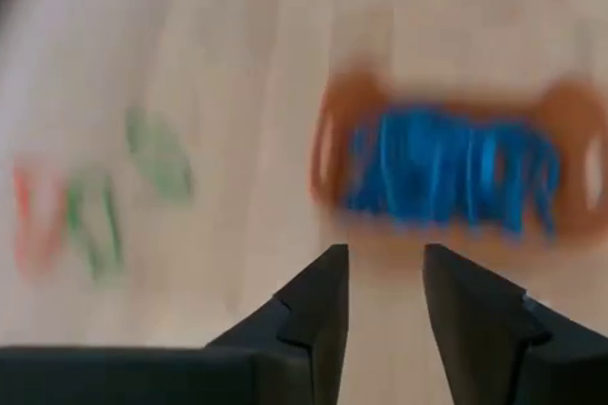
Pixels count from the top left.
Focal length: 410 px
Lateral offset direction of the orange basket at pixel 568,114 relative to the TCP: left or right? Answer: Right.
